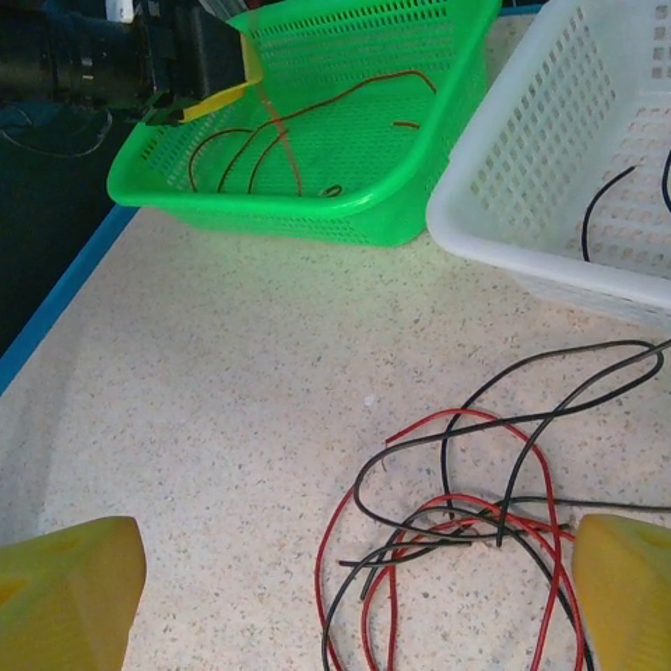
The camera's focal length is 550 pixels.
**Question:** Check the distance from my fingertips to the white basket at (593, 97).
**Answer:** Around 398 mm.

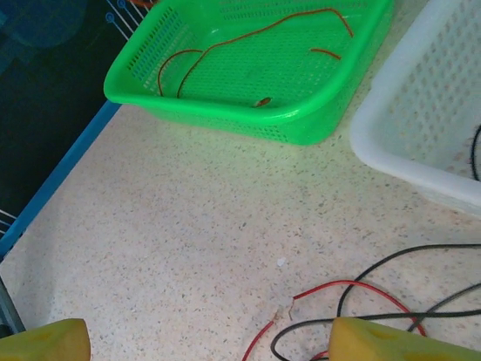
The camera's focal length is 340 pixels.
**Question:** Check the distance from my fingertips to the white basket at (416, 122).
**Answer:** Around 266 mm.

